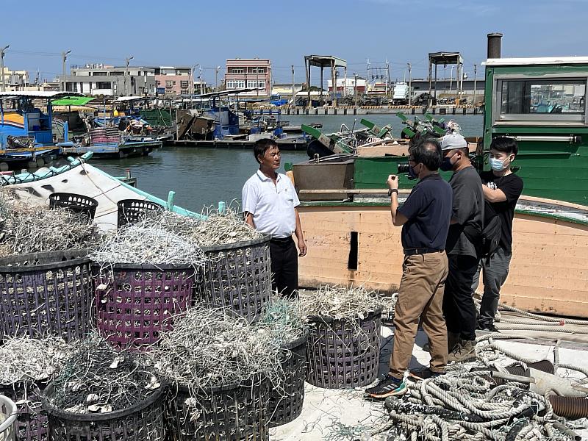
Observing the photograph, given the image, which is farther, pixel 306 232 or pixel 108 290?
pixel 306 232

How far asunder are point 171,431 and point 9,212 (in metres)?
2.23

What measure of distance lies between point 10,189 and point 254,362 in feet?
16.9

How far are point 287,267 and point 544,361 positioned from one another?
2.09 meters

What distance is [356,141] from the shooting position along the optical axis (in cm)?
1539

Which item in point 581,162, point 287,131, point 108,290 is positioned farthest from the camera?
point 287,131

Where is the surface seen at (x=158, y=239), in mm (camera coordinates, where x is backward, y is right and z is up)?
(-3984, -850, -122)

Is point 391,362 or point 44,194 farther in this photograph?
point 44,194

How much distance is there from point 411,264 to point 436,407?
0.94 meters

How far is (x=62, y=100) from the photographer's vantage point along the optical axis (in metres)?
39.4

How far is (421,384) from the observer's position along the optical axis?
412 cm

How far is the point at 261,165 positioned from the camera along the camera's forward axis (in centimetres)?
516

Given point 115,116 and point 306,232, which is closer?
point 306,232

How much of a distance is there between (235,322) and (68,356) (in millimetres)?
962

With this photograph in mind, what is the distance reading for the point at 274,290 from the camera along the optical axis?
5.21 metres

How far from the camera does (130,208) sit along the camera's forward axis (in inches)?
248

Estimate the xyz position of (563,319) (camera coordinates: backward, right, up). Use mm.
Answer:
(-6441, 2729, -1001)

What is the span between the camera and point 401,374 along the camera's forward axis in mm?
4410

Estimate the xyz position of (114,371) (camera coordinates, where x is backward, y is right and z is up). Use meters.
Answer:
(-3.27, -0.93, -0.78)

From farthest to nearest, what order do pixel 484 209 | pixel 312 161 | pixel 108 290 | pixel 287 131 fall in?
1. pixel 287 131
2. pixel 312 161
3. pixel 484 209
4. pixel 108 290

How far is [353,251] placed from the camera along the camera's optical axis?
7512 millimetres

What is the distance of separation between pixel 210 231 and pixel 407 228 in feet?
4.40

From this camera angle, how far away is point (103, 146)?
36219mm
